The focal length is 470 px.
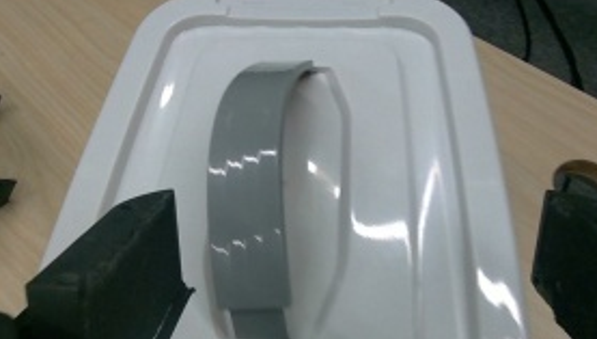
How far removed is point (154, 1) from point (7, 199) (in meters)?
0.240

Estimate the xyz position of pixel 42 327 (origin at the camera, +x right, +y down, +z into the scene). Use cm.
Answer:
(-3.5, 2.2, 6.5)

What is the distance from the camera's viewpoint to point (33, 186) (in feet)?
1.155

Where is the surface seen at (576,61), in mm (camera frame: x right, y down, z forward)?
(765, -296, 1262)

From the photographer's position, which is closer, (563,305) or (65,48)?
(563,305)

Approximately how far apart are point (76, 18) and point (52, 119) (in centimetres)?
12.9

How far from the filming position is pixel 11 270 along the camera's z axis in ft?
1.034

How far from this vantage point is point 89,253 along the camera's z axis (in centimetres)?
7.2

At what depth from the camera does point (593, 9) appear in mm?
1376

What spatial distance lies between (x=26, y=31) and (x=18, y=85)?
73 mm

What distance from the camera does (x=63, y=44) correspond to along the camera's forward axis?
1.451 ft

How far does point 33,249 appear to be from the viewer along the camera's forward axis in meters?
0.323

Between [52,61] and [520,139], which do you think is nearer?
[520,139]

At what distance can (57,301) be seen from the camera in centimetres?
6.3

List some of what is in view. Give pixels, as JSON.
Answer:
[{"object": "grey handle", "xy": [264, 208]}]

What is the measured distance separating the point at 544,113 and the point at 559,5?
1.272m

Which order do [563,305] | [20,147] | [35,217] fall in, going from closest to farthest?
1. [563,305]
2. [35,217]
3. [20,147]

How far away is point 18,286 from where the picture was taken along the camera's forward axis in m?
0.309
